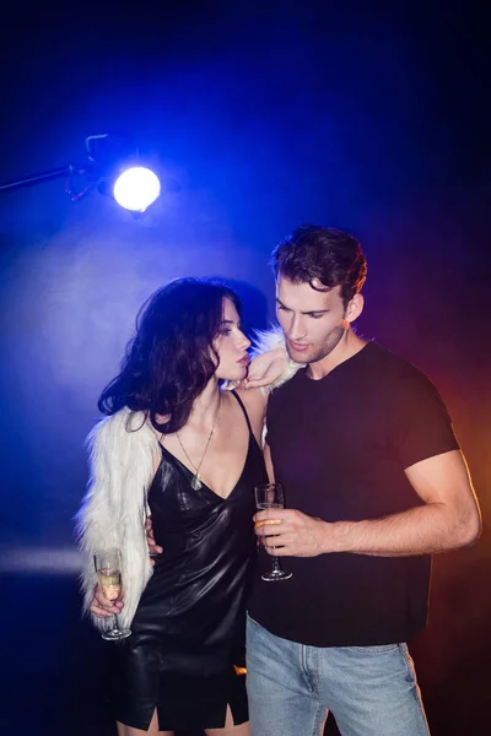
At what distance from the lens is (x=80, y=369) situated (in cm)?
356

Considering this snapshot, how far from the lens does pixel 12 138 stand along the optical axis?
11.1 feet

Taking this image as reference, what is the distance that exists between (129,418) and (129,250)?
151 cm

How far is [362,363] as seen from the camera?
2197mm

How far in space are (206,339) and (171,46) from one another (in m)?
1.97

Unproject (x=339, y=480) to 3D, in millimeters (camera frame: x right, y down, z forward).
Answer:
(302, 362, 2123)

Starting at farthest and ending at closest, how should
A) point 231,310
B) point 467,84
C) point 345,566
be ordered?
1. point 467,84
2. point 231,310
3. point 345,566

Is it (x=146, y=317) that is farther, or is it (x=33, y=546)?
(x=33, y=546)

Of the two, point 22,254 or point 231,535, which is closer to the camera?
point 231,535

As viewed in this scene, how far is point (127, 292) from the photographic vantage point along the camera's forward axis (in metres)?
3.58

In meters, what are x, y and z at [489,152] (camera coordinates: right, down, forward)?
(1.16, -1.03, 3.14)

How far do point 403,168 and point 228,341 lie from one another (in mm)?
1475

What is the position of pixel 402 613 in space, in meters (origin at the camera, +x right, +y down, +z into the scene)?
(0.48, 0.76, 2.04)

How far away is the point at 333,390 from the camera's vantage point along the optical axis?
7.29 ft

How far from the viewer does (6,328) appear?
11.4 ft

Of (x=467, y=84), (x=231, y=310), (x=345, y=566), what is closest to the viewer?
(x=345, y=566)

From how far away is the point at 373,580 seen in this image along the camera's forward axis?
2051mm

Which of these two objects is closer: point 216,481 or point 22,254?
point 216,481

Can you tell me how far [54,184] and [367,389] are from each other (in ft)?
7.28

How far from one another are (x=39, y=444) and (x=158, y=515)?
1.42 metres

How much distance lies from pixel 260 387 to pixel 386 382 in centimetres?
61

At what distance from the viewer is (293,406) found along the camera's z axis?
7.70 ft

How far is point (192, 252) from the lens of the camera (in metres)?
3.56
